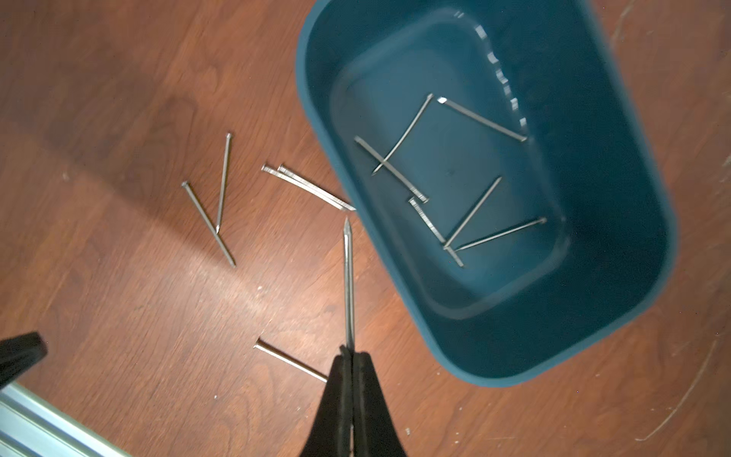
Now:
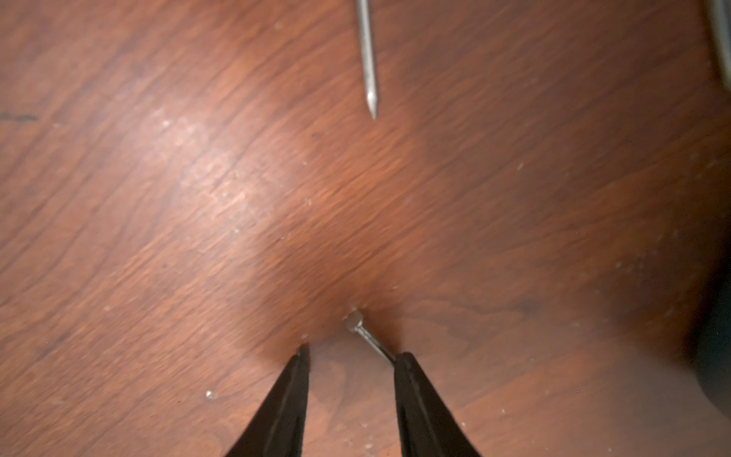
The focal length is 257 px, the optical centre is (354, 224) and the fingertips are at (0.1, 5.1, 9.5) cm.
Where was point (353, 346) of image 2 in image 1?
[262, 354]
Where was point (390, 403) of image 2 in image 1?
[296, 379]
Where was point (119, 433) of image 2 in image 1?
[184, 431]
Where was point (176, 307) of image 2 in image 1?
[193, 357]
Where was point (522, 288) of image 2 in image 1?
[323, 301]
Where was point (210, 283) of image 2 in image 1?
[203, 343]
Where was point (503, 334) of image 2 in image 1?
[328, 325]
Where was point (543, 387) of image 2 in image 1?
[369, 345]
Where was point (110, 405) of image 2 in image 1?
[178, 415]
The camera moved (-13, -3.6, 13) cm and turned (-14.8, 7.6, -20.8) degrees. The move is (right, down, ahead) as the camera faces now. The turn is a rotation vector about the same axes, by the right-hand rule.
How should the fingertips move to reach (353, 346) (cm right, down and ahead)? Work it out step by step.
Same point in image 1: (262, 354)
Lens distortion: small
With the camera's turn undone = (262, 354) rotated by (14.8, -7.6, 20.8) degrees = (202, 240)
Disparity in x = 202 − 353 = -151 px
Pixels from centre = 202 − 354 = -152 px
Depth = (focal length × move right − pixels from centre × move ahead) ÷ disparity = (257 × (-13) − (-152) × 13) ÷ (-151) = (-3341 − (-1976)) ÷ (-151) = -1365 ÷ (-151) = 9.0 cm
Right of the camera ≈ 0.0 cm
Down from the camera ≈ 4.0 cm
Offset = (right, down, depth) − fingertips = (0.0, 4.0, 9.0) − (0.1, 5.1, 9.5) = (-0.1, -1.1, -0.5) cm
If I closed now, would that point be between the fingertips? maybe
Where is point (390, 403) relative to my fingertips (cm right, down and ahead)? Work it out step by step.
Same point in image 1: (296, 379)
Lens distortion: small
With the camera's turn undone = (296, 379) rotated by (14.8, -7.6, 20.8) degrees = (229, 272)
Disparity in x = 229 − 390 = -161 px
Pixels from centre = 229 − 354 = -125 px
Depth = (focal length × move right − pixels from centre × move ahead) ÷ disparity = (257 × (-13) − (-125) × 13) ÷ (-161) = (-3341 − (-1625)) ÷ (-161) = -1716 ÷ (-161) = 10.7 cm
Right of the camera ≈ 1.5 cm
Down from the camera ≈ 7.0 cm
Offset = (right, down, depth) − fingertips = (1.5, 7.0, 10.7) − (0.1, 5.1, 9.5) = (1.4, 1.9, 1.2) cm
If I closed now, would that point be between the fingertips? no
